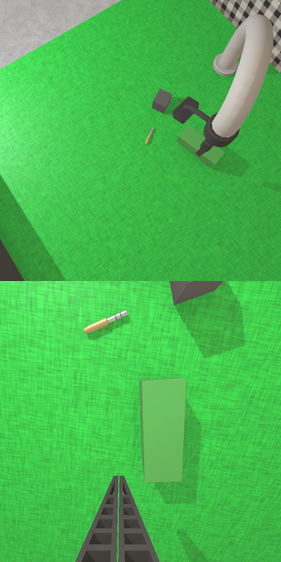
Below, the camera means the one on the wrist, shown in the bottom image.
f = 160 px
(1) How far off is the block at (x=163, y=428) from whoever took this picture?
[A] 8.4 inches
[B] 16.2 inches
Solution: A
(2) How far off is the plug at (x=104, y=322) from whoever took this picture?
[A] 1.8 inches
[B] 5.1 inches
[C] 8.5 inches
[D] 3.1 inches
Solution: C
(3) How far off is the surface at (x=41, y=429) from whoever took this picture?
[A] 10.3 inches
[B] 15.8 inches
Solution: A
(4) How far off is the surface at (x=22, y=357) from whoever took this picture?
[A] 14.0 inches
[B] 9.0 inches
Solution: B
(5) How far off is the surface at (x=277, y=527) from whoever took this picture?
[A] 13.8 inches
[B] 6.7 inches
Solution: A
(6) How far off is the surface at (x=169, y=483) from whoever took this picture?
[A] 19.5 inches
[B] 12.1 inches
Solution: B
